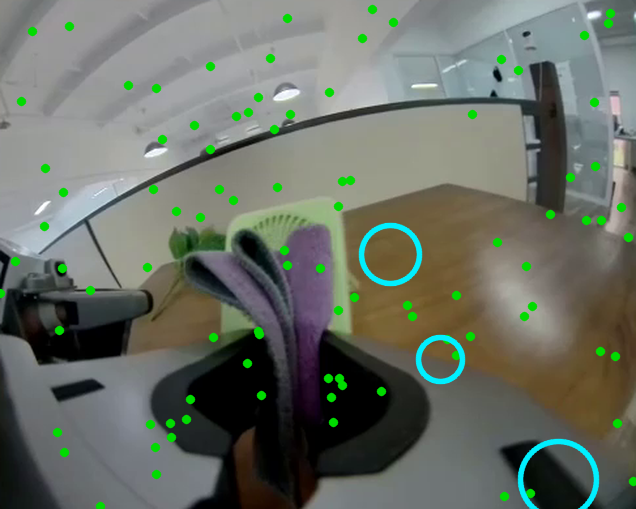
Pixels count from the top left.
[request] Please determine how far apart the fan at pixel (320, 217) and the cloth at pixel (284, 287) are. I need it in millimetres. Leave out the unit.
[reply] 96
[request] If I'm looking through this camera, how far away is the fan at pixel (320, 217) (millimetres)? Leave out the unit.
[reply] 170
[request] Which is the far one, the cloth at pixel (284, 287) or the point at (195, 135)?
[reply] point at (195, 135)
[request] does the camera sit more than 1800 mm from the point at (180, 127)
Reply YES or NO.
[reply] YES
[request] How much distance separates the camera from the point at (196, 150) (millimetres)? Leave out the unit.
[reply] 4452
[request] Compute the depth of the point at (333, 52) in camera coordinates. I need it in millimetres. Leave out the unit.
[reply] 2648
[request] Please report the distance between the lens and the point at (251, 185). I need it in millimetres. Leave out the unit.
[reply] 498
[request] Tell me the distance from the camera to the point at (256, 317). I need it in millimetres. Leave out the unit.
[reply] 80
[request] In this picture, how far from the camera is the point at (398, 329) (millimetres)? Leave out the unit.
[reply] 191
